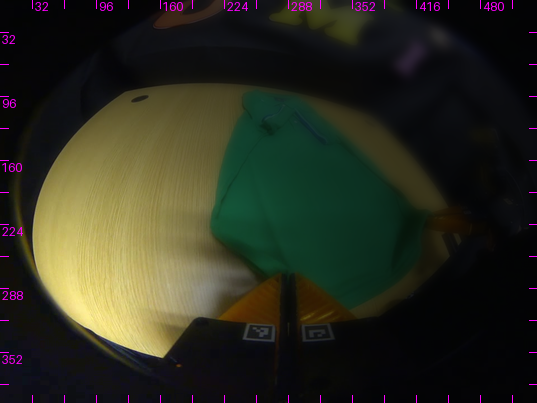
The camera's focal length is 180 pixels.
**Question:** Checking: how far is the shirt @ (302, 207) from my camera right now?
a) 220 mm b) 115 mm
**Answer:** a)

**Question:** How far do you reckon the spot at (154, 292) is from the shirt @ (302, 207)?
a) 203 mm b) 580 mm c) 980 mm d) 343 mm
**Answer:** a)

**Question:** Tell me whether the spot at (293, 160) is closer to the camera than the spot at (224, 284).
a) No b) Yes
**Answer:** a)

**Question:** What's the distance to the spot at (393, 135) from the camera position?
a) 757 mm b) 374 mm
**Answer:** a)

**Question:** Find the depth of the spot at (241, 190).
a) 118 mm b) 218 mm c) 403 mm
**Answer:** b)

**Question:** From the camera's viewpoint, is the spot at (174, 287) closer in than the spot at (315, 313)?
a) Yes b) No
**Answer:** b)

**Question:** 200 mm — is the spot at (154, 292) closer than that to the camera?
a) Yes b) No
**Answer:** a)

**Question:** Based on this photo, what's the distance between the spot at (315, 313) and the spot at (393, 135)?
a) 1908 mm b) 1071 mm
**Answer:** b)

